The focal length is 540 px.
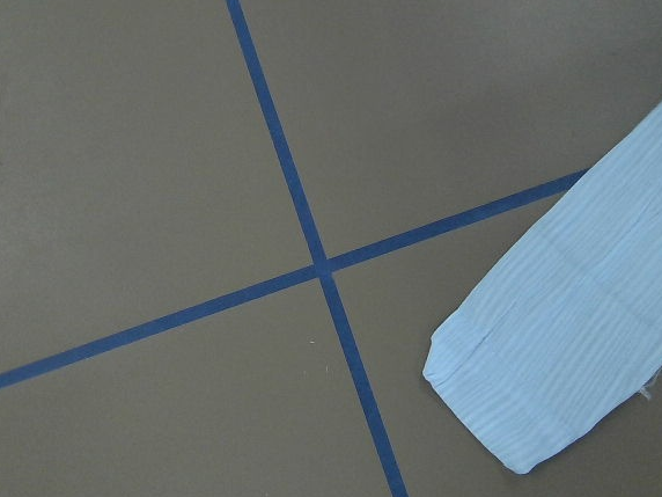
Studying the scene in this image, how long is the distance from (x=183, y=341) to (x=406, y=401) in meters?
0.162

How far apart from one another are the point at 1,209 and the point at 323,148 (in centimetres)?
25.0

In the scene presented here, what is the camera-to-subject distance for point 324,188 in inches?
15.68

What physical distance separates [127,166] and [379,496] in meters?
0.299

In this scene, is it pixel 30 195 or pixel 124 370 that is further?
pixel 30 195

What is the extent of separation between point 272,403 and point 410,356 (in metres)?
0.101

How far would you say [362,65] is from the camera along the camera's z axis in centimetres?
41.4

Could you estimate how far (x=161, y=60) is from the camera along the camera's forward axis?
1.388 ft

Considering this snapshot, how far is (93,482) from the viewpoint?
14.62 inches

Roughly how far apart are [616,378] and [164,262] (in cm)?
32.4

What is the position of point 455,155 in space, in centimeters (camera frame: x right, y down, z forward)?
(9.2, -6.8, 39.7)

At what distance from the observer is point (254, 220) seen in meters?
0.396

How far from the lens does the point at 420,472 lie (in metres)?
0.364

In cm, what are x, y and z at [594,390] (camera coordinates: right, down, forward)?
(17.6, 9.5, 36.2)

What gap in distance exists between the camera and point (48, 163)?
16.24 inches

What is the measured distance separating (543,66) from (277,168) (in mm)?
215

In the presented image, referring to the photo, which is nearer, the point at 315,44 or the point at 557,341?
the point at 557,341

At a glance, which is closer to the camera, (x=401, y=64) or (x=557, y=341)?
(x=557, y=341)

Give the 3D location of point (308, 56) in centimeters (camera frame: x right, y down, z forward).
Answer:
(-1.8, -15.0, 41.8)

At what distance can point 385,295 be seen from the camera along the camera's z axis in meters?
0.383

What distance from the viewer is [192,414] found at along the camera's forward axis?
37.6 cm
